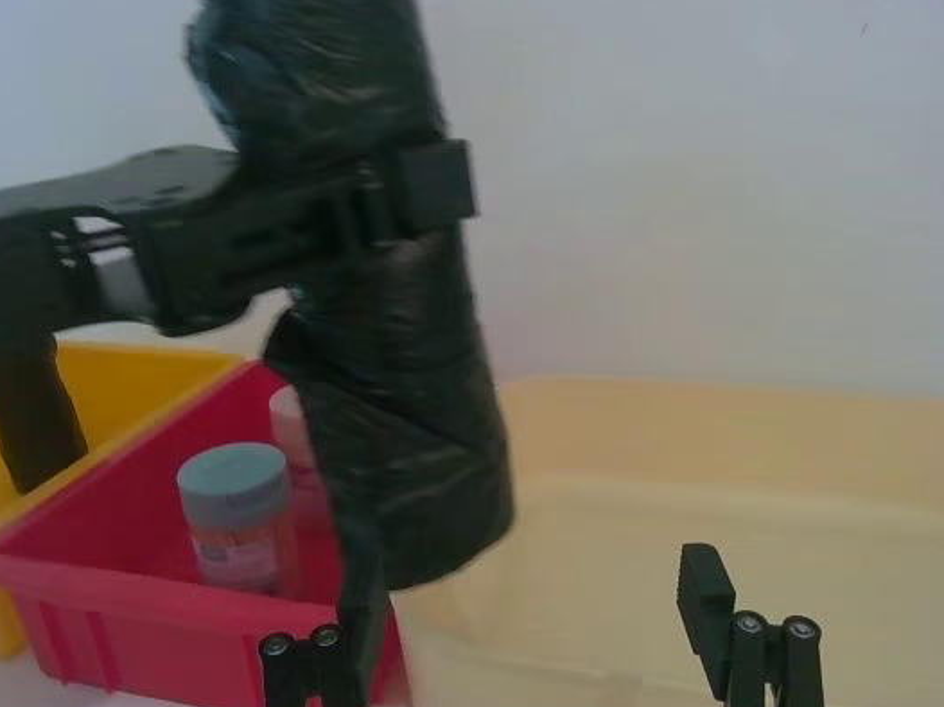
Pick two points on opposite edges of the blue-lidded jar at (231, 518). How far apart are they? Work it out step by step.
Physical size: about 4.5 cm
Edges: (187, 521), (289, 516)
Apparent size = sqrt((289 - 187)^2 + (521 - 516)^2) = 102 px
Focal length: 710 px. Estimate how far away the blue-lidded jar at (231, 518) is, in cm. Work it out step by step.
Distance = focal length * physical size / apparent size = 710 * 4.5 / 102 = 31.3 cm
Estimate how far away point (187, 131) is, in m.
0.514
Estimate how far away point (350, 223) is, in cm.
15.4
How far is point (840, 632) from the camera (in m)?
0.348
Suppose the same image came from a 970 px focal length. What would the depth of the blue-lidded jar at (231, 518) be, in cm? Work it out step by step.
Distance = focal length * physical size / apparent size = 970 * 4.5 / 102 = 42.8 cm
